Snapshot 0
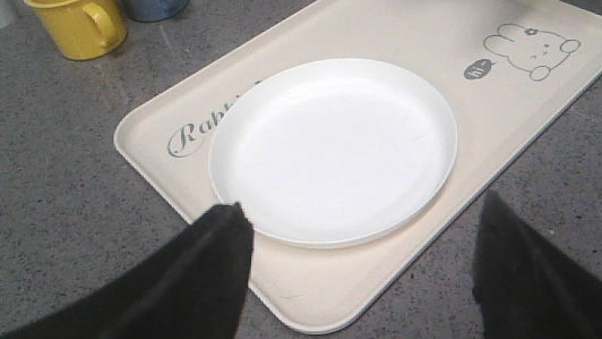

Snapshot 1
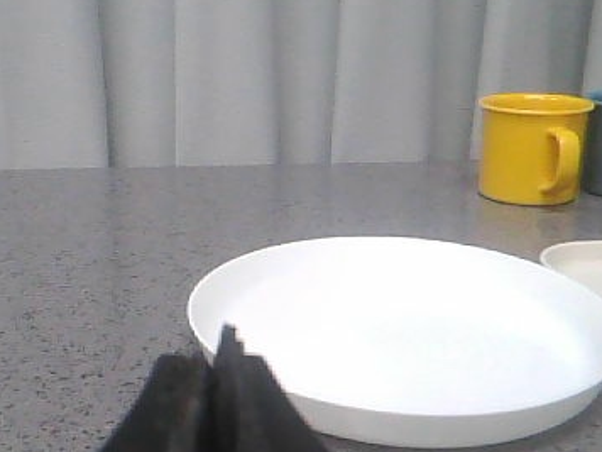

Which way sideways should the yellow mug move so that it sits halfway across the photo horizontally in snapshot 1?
Left.
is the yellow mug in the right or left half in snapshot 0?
Left.
